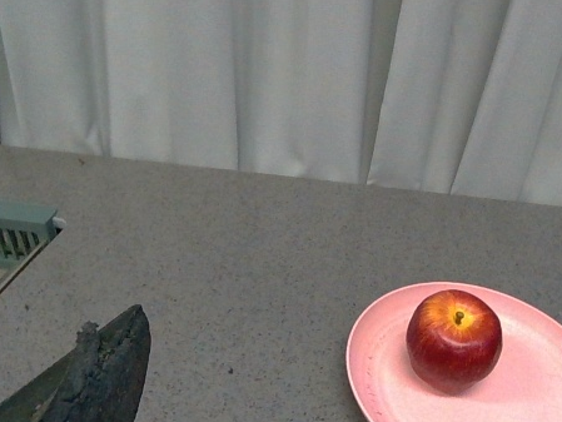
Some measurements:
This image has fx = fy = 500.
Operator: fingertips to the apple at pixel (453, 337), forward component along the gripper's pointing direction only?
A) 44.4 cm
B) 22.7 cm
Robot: B) 22.7 cm
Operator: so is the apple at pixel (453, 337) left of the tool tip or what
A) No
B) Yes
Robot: A) No
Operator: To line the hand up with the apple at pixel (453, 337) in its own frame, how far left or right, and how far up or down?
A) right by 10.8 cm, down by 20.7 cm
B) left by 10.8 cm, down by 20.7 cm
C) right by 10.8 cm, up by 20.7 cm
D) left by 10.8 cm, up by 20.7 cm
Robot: A) right by 10.8 cm, down by 20.7 cm
